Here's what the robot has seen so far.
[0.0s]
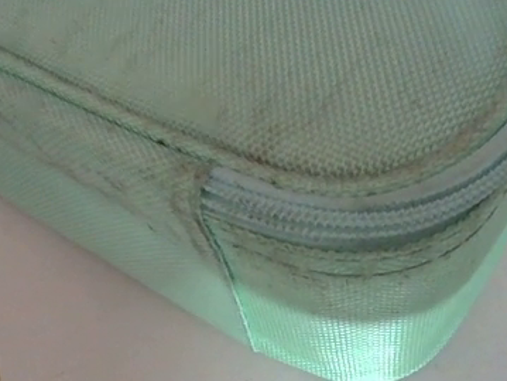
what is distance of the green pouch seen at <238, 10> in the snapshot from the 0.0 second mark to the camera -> Approx. 0.132 meters
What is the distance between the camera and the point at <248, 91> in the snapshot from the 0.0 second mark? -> Approx. 0.115 meters
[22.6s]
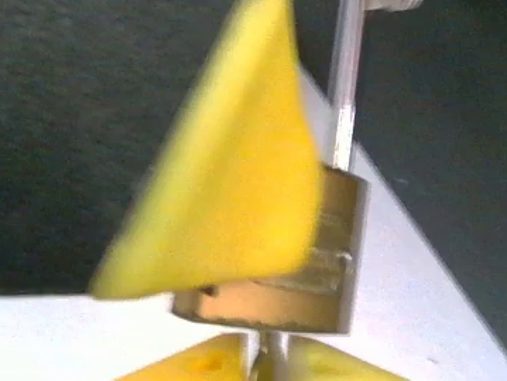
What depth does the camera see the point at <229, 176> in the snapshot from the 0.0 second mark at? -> Approx. 0.105 meters
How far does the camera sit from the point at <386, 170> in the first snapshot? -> Approx. 0.096 meters
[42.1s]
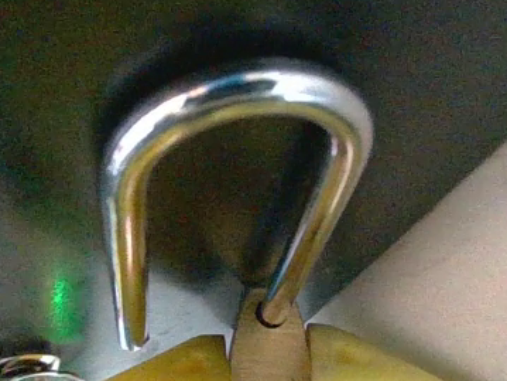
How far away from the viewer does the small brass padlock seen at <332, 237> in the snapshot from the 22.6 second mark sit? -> Approx. 0.083 meters
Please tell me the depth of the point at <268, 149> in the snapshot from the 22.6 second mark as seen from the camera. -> Approx. 0.060 meters
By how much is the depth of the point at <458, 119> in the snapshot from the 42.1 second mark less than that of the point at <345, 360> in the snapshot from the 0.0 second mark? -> 0.080 meters
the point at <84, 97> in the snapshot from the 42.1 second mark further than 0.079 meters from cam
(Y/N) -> N
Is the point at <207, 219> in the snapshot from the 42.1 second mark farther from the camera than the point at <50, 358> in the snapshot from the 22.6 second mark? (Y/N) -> N
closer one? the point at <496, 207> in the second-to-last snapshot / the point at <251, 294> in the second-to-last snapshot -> The point at <251, 294> in the second-to-last snapshot
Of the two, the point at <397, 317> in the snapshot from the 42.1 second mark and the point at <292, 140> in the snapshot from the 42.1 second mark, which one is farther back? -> The point at <397, 317> in the snapshot from the 42.1 second mark
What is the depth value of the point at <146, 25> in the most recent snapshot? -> Approx. 0.047 meters
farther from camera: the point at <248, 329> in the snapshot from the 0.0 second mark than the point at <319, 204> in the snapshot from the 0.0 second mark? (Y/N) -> Y
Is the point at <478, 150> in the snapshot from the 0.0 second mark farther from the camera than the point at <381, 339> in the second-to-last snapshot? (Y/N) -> N
